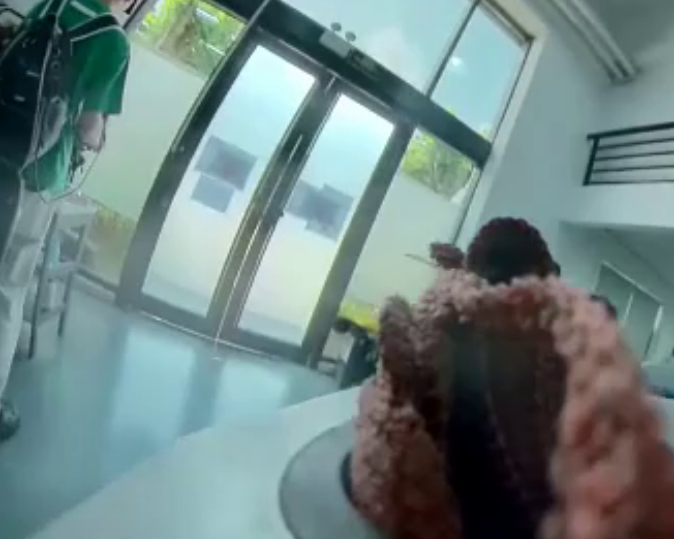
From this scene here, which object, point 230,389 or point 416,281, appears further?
point 416,281

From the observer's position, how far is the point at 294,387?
8.091 ft

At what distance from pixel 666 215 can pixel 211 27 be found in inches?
169.71

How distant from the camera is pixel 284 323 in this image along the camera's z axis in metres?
2.811

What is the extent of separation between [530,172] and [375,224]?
1.738 meters

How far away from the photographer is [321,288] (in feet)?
9.241

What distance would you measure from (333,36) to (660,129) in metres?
3.515

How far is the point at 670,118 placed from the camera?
1737 mm

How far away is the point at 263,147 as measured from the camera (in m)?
2.502

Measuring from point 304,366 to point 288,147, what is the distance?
1.814m

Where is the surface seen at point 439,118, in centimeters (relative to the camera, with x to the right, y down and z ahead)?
(90.0, -145.4, 267.4)

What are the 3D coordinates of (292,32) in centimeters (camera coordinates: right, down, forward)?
(-51.8, -189.4, 227.7)

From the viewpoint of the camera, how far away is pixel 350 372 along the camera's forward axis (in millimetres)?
2619

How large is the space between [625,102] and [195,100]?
4626mm

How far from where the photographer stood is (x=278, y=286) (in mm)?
2746

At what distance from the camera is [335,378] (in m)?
2.723

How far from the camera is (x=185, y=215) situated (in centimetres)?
249.9

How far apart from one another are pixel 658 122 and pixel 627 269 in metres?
2.520

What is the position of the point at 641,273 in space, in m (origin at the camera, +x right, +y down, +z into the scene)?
(4.793, 0.278, 3.464)

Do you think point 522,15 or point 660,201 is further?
point 522,15
